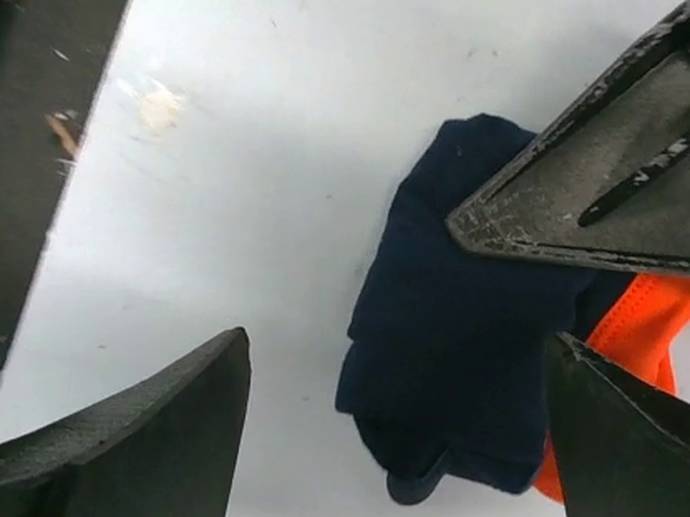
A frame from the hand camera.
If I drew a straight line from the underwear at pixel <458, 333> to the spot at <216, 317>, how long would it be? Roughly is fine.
7 centimetres

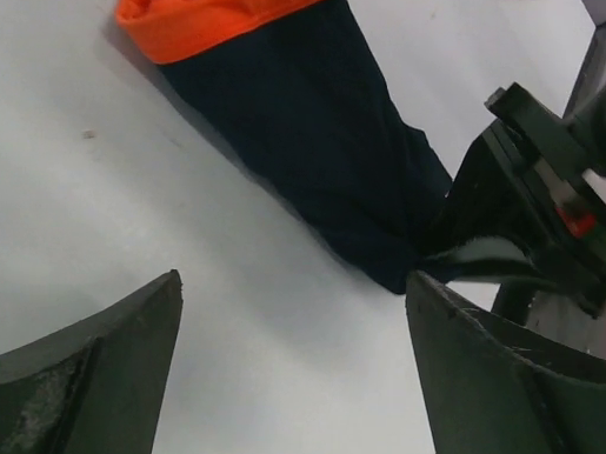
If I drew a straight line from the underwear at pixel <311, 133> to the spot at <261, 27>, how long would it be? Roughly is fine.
5 centimetres

